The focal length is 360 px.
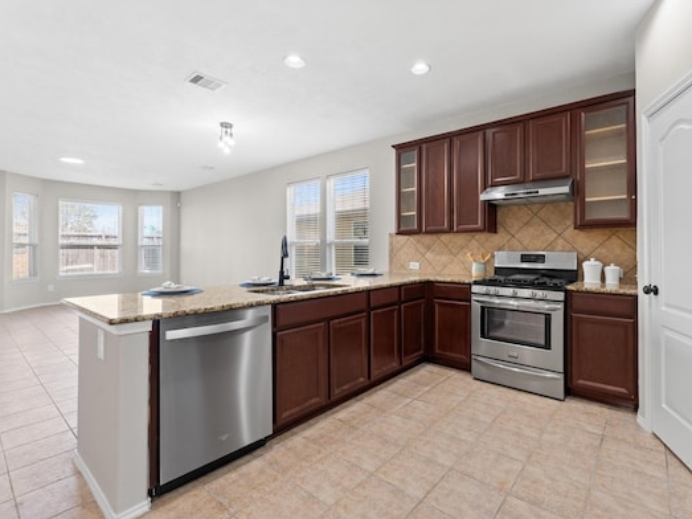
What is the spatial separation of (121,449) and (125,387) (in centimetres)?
28

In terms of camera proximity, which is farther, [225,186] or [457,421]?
[225,186]

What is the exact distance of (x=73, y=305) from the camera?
6.93ft

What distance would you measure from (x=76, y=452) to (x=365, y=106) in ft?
12.2

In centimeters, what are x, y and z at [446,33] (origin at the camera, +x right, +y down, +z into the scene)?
(74, -163, 251)

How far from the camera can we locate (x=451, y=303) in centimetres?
350

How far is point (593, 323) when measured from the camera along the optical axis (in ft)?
8.51

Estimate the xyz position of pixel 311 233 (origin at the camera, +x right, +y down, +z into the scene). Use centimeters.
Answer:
(-54, -44, 603)

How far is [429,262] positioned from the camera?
434 cm

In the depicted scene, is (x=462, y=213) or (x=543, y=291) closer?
(x=543, y=291)

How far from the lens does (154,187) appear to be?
8.86m

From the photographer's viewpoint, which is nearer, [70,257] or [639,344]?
[639,344]

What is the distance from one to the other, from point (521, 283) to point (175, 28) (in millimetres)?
3285

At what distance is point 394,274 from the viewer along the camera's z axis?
4.28m

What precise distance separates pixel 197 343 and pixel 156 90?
9.20ft

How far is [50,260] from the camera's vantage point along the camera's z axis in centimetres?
827

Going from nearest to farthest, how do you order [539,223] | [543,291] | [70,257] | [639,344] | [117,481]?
[117,481], [639,344], [543,291], [539,223], [70,257]

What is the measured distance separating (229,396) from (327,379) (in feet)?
2.62

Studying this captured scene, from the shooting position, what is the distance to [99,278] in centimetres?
900

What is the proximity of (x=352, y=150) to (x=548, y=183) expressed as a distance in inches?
118

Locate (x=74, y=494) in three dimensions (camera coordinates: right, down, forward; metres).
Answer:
(-1.35, 1.18, 1.95)

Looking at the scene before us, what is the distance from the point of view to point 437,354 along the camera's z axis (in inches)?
142

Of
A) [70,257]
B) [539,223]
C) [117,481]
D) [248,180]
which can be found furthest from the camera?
[70,257]
